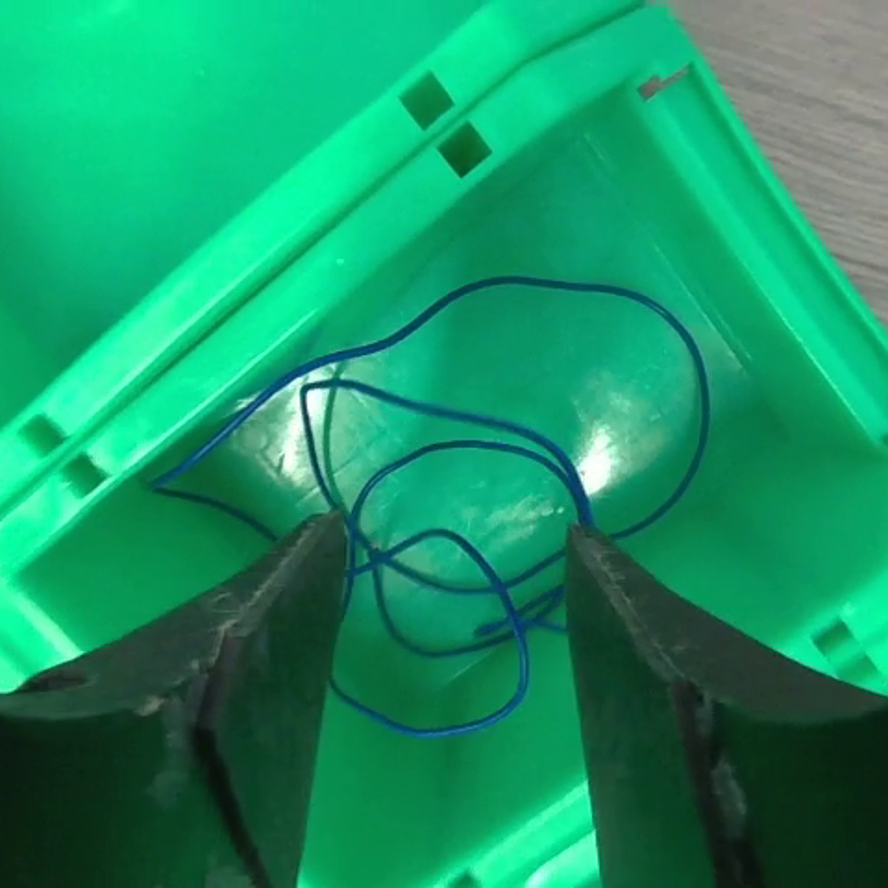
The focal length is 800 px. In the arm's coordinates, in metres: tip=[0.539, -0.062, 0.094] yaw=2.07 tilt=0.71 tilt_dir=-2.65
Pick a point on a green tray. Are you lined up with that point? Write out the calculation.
Green tray: at (840, 541)
Spot straight below the gripper: (455, 460)
Offset right in the image ≈ 0.079 m
Offset up in the image ≈ -0.004 m
Image right, in the arm's axes = (cos(yaw), sin(yaw)) = (cos(2.07), sin(2.07)) = (-0.479, 0.878)
Image up, in the arm's axes = (-sin(yaw), cos(yaw)) = (-0.878, -0.479)
Move = offset right × image right + offset up × image up = 0.079 × (-0.479, 0.878) + (-0.004) × (-0.878, -0.479) = (-0.034, 0.071) m
Target = tip + move = (0.539, -0.062) + (-0.034, 0.071) = (0.505, 0.009) m
Distance to move = √((-0.034)² + 0.071²) = 0.079 m
Lined up (within 0.02 m)? 0.079 ≥ 0.02, so no
